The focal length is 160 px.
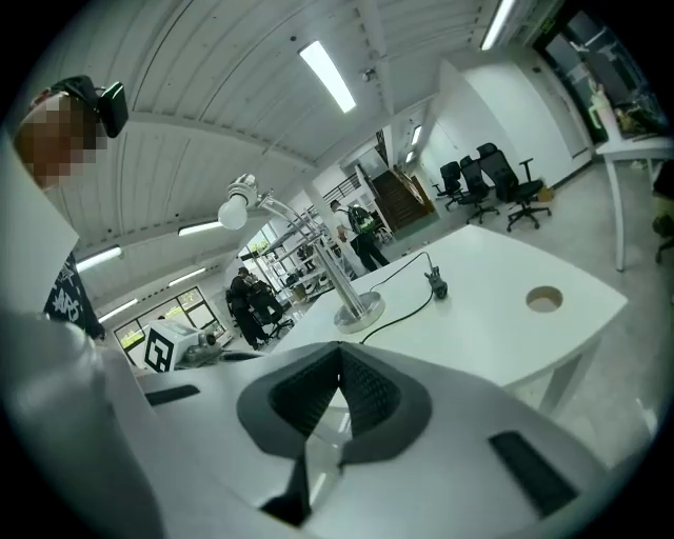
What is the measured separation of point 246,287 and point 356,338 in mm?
3128

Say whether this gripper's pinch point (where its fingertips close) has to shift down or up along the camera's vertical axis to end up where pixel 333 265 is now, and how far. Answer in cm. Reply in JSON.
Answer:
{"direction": "up", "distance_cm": 5.1}

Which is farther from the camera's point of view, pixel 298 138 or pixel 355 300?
pixel 298 138

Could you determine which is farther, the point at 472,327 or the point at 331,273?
the point at 331,273

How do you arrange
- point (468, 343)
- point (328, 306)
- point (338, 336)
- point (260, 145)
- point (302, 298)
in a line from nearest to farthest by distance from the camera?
point (468, 343), point (338, 336), point (328, 306), point (260, 145), point (302, 298)

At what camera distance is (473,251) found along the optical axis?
0.368 metres

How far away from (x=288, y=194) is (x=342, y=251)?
2.085 meters

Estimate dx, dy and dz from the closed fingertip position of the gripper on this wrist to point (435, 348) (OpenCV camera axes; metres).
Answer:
(0.163, 0.082, 0.109)

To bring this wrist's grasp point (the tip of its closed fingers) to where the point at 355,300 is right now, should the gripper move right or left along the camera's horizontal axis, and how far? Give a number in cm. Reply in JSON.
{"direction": "right", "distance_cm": 5.2}

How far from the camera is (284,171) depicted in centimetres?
304.2

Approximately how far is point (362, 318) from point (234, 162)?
9.534 ft

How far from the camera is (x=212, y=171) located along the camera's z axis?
5.925 ft

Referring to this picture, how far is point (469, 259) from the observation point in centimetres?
35.3

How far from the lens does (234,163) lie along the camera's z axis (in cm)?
199.5

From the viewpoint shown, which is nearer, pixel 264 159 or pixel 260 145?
pixel 260 145

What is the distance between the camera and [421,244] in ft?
10.277

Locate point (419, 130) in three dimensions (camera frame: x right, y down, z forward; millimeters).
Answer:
(2164, -3621, 3199)

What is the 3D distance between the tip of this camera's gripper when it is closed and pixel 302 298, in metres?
4.338

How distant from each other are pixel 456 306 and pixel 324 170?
3927mm

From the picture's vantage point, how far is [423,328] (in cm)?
26.8

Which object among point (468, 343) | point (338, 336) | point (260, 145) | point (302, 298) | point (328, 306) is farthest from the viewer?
point (302, 298)

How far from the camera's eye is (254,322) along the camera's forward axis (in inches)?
115.85

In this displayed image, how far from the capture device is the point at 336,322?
42.8 centimetres

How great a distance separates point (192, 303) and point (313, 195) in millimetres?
5543

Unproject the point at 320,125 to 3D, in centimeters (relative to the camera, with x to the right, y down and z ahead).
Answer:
(-31.6, -244.8, 224.6)

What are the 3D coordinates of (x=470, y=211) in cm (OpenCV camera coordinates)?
(298.0, -122.8, 289.0)

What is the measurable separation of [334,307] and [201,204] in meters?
3.297
